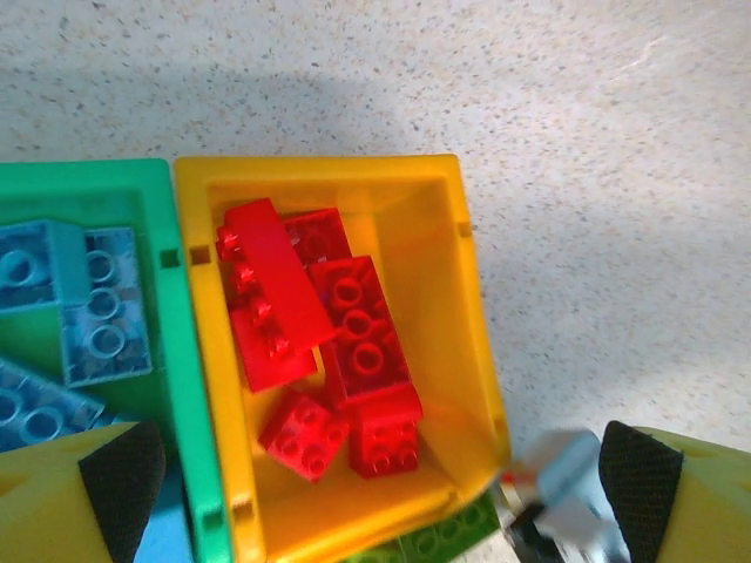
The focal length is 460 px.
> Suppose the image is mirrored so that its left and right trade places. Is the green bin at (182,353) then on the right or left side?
right
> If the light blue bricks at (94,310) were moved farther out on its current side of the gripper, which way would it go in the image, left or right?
left
